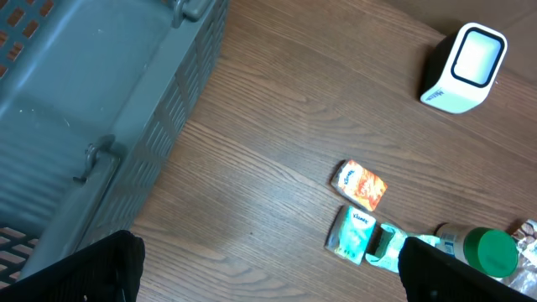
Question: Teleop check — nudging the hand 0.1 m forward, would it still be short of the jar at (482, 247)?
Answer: yep

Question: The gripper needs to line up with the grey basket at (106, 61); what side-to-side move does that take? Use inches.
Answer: left 9 in

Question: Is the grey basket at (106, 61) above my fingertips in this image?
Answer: yep

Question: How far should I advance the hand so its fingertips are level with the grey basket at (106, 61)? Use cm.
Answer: 34 cm

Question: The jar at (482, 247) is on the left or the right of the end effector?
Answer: right

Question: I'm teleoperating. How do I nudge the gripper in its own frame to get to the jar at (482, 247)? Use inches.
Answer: right 12 in; down 8 in; forward 8 in

